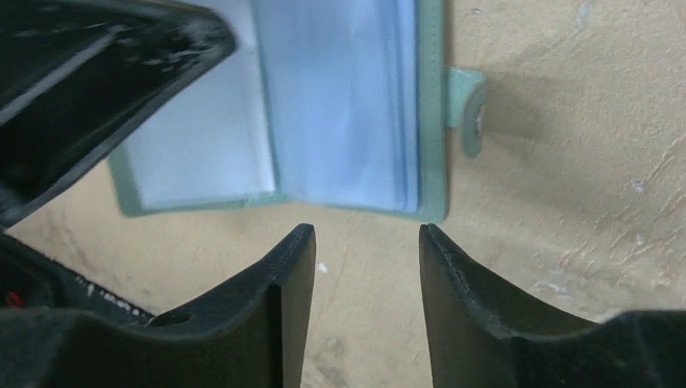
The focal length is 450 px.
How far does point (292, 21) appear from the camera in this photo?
182 millimetres

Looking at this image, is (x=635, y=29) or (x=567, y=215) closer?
(x=635, y=29)

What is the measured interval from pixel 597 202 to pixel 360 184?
91 mm

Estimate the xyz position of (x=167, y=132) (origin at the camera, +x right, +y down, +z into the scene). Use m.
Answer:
(-0.077, -0.027, 0.202)

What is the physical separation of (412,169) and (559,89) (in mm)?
61

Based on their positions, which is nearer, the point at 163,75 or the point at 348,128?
the point at 163,75

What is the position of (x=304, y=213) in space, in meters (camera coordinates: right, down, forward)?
(-0.018, 0.009, 0.225)

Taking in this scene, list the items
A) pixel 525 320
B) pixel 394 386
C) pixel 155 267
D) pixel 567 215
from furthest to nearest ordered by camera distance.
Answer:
pixel 155 267 → pixel 394 386 → pixel 567 215 → pixel 525 320

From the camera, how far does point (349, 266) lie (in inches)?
8.72

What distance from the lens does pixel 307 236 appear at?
132 millimetres

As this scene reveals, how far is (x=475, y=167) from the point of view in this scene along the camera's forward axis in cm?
17.1

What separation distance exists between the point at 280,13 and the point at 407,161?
0.079m

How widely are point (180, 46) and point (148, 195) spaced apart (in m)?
0.092

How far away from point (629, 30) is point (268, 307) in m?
0.131

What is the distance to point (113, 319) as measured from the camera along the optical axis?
1.189 ft

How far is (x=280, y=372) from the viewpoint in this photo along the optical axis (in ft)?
0.313

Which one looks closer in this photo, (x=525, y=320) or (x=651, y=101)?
(x=525, y=320)

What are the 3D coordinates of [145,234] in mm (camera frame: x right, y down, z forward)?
(-129, 26, 304)

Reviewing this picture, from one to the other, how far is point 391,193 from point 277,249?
0.076 m

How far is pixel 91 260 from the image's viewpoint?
0.355m

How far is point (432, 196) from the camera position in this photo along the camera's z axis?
181 mm

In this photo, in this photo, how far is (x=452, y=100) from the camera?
0.540ft

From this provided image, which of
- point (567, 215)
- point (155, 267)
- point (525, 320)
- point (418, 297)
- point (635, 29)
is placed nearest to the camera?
point (525, 320)
